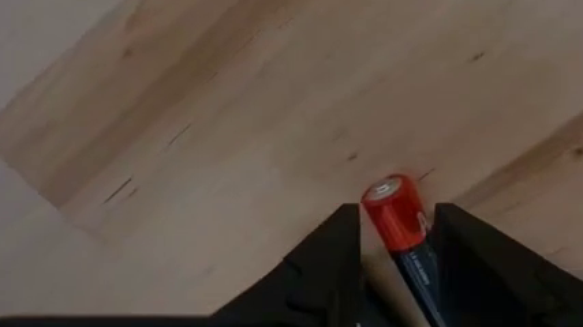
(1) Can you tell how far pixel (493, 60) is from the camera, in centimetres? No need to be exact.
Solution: 11 centimetres
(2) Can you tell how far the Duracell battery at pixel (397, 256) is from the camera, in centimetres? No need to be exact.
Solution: 11 centimetres
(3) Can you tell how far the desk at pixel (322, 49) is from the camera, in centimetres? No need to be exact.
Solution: 11 centimetres
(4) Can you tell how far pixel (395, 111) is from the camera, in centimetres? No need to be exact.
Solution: 11 centimetres
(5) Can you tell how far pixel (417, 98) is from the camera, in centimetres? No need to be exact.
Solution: 11 centimetres
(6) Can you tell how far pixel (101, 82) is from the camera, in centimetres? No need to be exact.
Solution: 12 centimetres
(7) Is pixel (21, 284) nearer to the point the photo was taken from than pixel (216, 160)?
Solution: no
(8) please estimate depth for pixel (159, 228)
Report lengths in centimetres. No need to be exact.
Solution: 13 centimetres
